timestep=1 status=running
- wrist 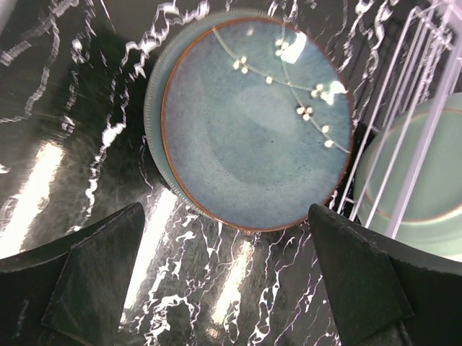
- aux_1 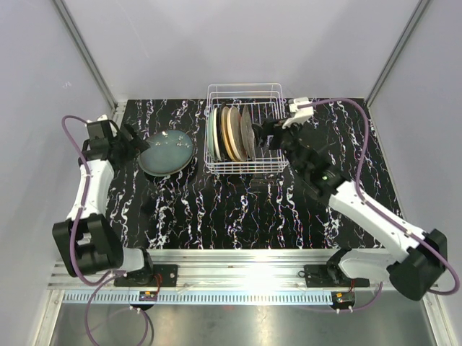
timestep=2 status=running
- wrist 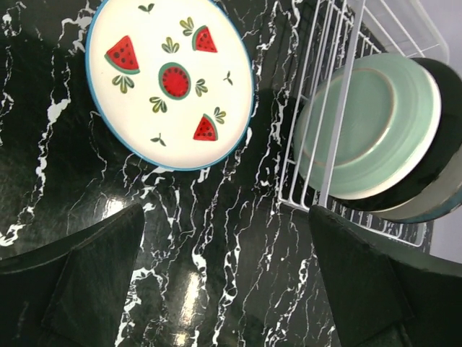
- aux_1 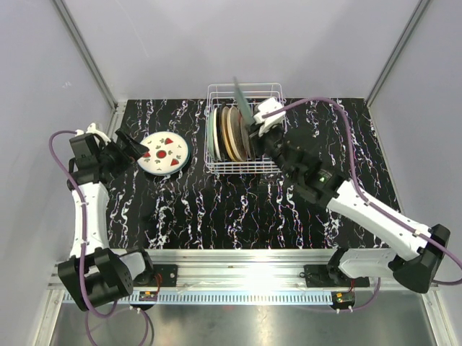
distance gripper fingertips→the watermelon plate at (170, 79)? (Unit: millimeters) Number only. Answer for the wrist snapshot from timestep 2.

222

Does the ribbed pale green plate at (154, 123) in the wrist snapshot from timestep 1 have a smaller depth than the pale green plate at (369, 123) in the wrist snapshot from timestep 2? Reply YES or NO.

YES

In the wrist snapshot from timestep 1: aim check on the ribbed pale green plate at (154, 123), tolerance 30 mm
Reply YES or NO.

NO

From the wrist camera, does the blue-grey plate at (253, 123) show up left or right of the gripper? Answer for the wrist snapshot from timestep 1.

right

